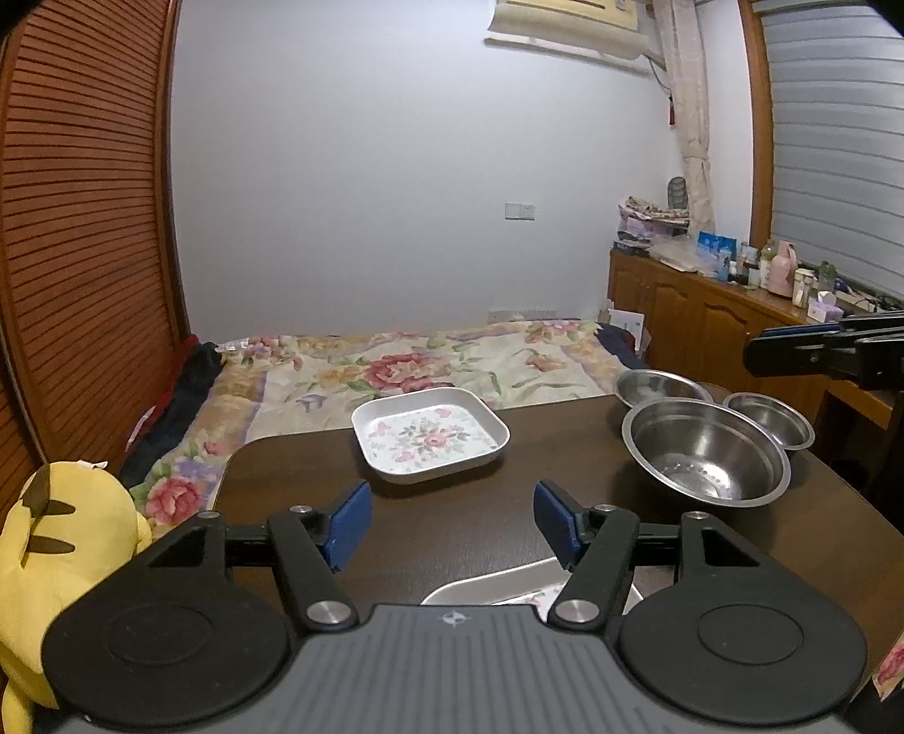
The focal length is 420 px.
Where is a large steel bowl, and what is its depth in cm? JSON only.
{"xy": [707, 452], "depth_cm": 39.5}
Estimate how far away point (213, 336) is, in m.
2.014
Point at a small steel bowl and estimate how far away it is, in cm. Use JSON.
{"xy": [635, 385], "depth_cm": 51.0}
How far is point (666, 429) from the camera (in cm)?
40.5
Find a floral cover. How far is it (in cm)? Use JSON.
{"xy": [277, 385], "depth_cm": 114.0}
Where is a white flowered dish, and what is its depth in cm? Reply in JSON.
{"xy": [428, 434], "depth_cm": 46.0}
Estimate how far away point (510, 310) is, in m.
2.335
